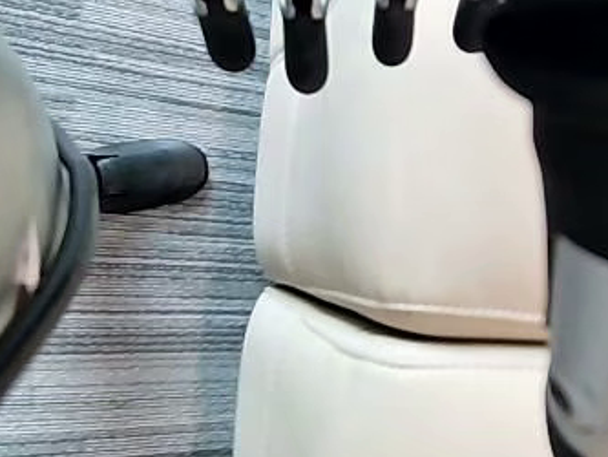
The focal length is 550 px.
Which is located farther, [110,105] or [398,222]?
[110,105]

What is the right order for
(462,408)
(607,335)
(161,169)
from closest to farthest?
(607,335) < (462,408) < (161,169)

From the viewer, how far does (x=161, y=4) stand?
1.959 feet

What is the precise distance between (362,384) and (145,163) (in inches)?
14.69

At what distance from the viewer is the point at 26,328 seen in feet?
0.406

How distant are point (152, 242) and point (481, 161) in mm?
428

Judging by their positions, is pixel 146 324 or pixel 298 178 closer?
pixel 298 178

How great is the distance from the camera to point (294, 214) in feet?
1.175

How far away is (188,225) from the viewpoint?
2.009 ft

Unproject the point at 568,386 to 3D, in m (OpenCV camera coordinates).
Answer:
(0.038, 0.022, 0.078)

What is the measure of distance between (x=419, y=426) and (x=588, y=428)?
0.199 metres

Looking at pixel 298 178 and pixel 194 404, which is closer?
pixel 298 178

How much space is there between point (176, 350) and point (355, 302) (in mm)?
372

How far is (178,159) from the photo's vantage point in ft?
1.938

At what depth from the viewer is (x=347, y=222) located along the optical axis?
28.7cm

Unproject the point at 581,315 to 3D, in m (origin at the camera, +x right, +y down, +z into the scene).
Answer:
(0.036, 0.011, 0.070)

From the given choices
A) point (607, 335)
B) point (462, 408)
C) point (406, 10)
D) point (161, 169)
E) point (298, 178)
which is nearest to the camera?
point (607, 335)

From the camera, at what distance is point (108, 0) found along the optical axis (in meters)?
0.580

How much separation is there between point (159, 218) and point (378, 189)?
1.257 feet

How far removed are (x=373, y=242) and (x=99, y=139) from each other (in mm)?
404

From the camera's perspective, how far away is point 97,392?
591 millimetres

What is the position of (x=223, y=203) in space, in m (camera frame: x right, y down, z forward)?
(-0.088, -0.029, 0.623)

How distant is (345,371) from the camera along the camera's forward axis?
0.297 m
